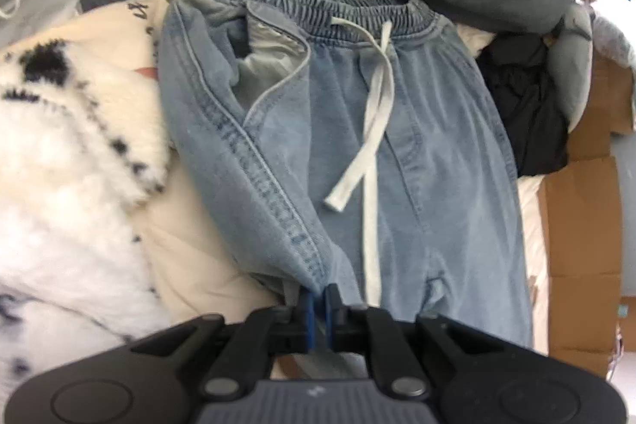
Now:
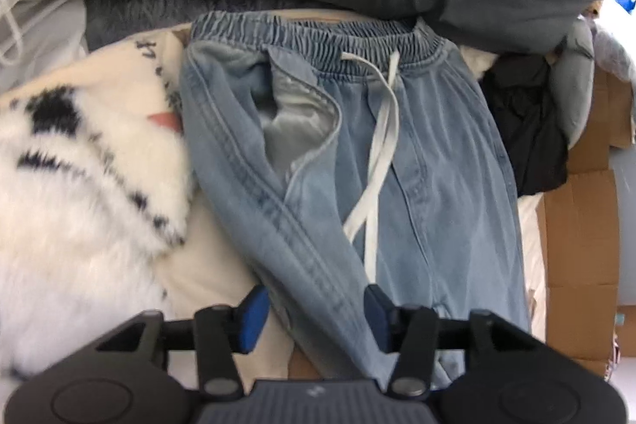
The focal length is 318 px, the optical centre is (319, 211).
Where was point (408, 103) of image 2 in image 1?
[401, 72]
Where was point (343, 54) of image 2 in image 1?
[333, 19]
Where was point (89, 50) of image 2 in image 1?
[83, 11]
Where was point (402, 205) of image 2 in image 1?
[395, 172]
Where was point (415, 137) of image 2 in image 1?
[409, 105]
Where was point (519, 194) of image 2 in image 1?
[518, 174]
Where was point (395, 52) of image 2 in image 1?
[387, 21]
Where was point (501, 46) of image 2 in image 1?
[498, 25]
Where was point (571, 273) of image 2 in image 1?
[573, 261]
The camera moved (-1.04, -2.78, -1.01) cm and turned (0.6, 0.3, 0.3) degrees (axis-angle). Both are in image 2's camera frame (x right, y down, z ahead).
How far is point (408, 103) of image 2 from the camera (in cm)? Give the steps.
Same point in image 1: (401, 72)
Lens distortion: too large to triangulate
Estimated depth ~ 30.9 cm
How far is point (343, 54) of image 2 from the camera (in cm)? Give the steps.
Same point in image 1: (333, 19)
Lens distortion: too large to triangulate
Estimated depth ~ 24.8 cm
